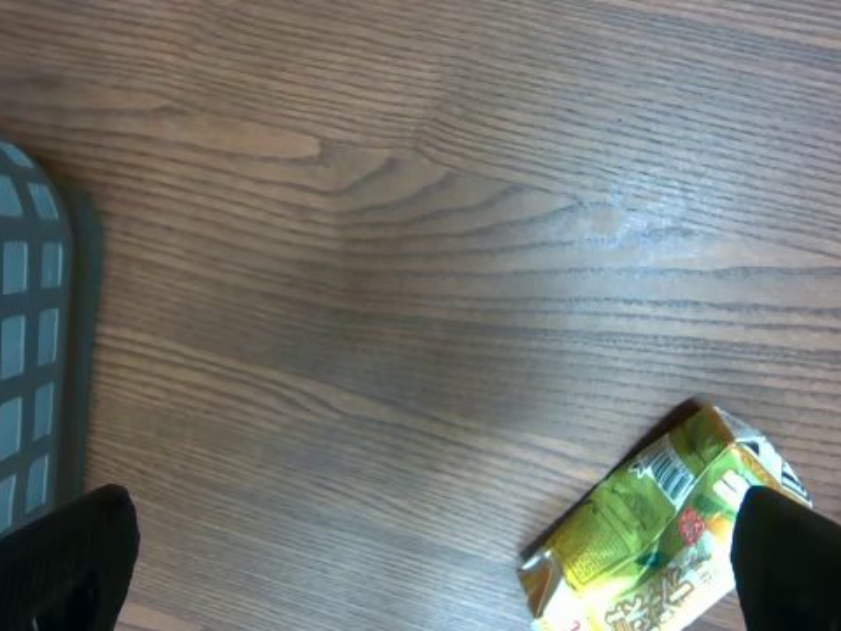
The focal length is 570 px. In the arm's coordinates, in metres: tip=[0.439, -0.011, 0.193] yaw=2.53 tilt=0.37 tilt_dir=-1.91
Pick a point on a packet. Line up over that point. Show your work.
Packet: at (668, 524)
Where the gripper would land: (461, 343)
Offset right in the image: about 0.096 m
Offset up in the image: about -0.073 m
Image right, in the arm's axes = (cos(yaw), sin(yaw)) = (cos(2.53), sin(2.53)) = (-0.819, 0.574)
Image up, in the arm's axes = (-sin(yaw), cos(yaw)) = (-0.574, -0.819)
Move = offset right * image right + offset up * image up = 0.096 * (-0.819, 0.574) + (-0.073) * (-0.574, -0.819) = (-0.037, 0.115) m
New position = tip + move = (0.439, -0.011) + (-0.037, 0.115) = (0.402, 0.104) m
Distance to move = sqrt((-0.037)^2 + 0.115^2) = 0.121 m
Lined up before the move (within 0.02 m)? 0.121 >= 0.02, so no
